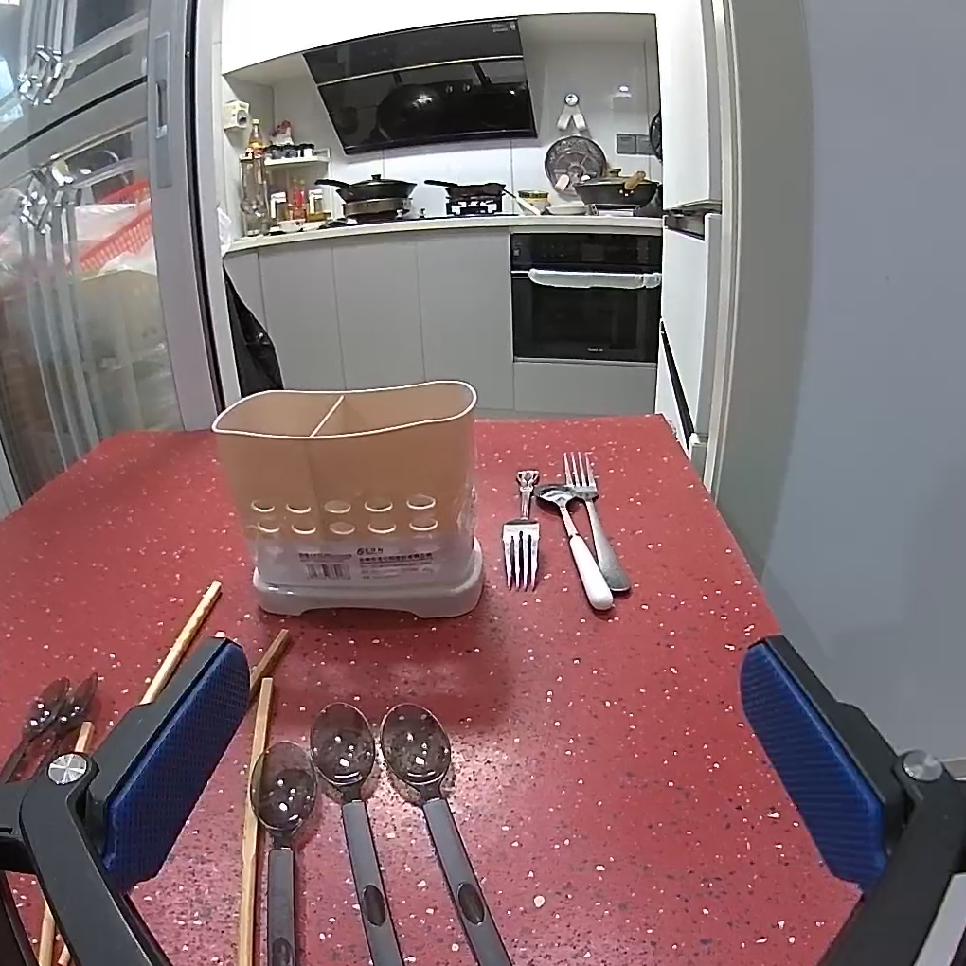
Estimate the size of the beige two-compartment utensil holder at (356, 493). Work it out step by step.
Physical size ≈ 14.2 cm
Edge pixels: (344, 391), (351, 608)
Size in the image = √((351 − 344)² + (608 − 391)²) = 217 px
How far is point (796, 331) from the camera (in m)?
0.467
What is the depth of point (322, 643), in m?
0.344
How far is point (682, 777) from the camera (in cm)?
24.3
